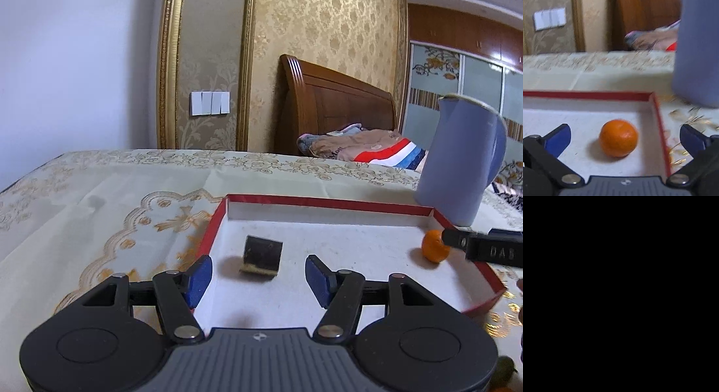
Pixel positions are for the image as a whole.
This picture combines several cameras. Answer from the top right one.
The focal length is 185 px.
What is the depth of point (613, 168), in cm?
18.6
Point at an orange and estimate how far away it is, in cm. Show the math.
Position in the image: (618, 141)
Endpoints: (598, 138), (638, 138)
Size in the image = 638 - 598 = 40 px
Real size ≈ 4.4 cm
Distance = focal length × real size / size in the image = 185 × 4.4 / 40 = 20.4 cm
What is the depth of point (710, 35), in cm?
25.8
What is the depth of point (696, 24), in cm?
26.9
